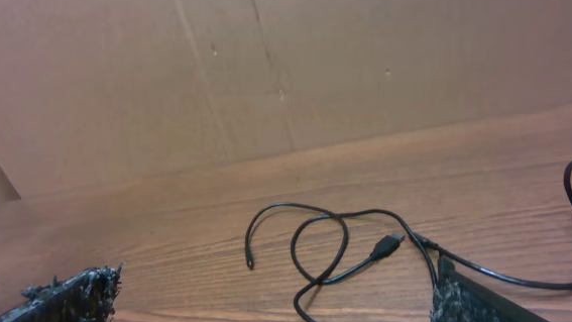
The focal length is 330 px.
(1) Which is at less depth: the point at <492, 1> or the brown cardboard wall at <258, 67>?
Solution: the point at <492, 1>
